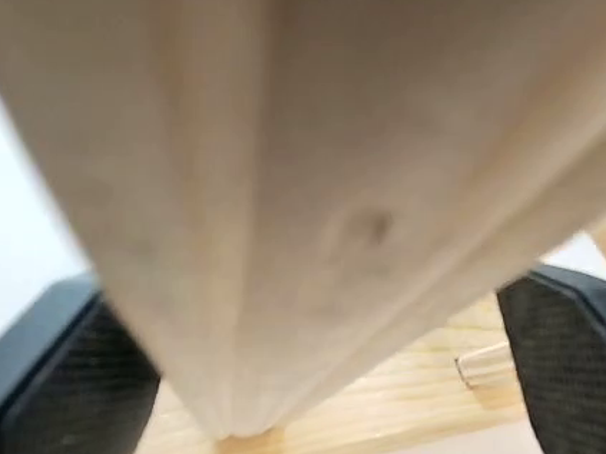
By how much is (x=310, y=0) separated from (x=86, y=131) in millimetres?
27

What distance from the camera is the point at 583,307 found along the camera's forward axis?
0.204 ft

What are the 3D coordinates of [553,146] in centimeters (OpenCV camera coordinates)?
(2.8, -0.9, 4.8)

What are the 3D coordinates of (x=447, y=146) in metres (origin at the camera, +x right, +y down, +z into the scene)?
(0.016, -0.009, 0.049)

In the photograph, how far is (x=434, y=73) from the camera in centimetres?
4.3

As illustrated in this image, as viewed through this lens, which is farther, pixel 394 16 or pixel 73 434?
pixel 73 434

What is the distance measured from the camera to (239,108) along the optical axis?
0.152ft

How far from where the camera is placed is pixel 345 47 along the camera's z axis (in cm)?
4.2

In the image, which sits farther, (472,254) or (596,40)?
(472,254)

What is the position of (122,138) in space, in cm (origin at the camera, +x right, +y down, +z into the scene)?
(-1.9, -1.0, 4.9)

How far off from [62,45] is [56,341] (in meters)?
0.038

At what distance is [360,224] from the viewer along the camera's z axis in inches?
2.20

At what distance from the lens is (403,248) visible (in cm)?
6.0

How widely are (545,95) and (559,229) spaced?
23mm

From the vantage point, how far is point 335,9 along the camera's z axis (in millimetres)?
40

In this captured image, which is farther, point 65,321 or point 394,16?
point 65,321

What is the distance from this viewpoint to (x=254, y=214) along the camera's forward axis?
5.6 centimetres

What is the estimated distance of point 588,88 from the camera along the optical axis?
0.043 metres

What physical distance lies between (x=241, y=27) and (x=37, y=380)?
0.156ft
